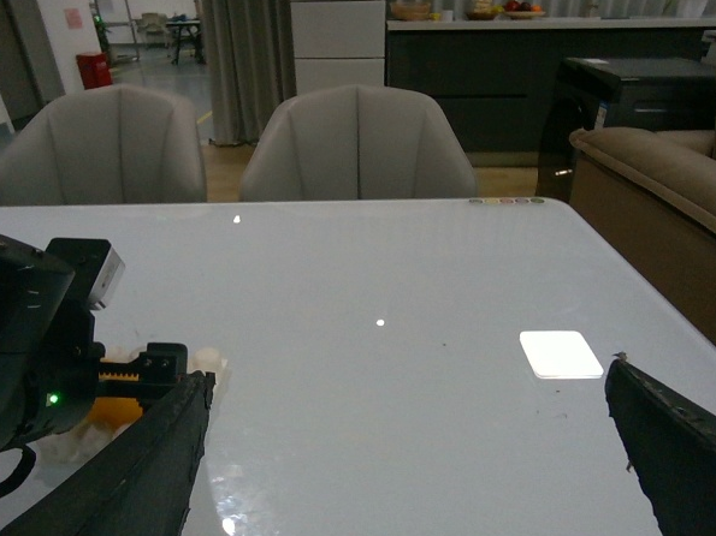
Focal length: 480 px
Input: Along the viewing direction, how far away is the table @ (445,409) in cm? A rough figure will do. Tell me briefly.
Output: 45 centimeters, roughly.
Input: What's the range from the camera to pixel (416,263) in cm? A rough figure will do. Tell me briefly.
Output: Looks like 69 centimeters.
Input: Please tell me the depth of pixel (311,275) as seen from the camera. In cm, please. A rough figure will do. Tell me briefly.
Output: Roughly 66 centimeters from the viewpoint.
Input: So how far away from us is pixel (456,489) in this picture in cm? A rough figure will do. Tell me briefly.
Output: Roughly 37 centimeters.
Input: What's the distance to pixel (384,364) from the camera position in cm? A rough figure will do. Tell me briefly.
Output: 50 centimeters from the camera.
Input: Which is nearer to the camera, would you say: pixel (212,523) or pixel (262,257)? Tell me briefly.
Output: Pretty sure it's pixel (212,523).
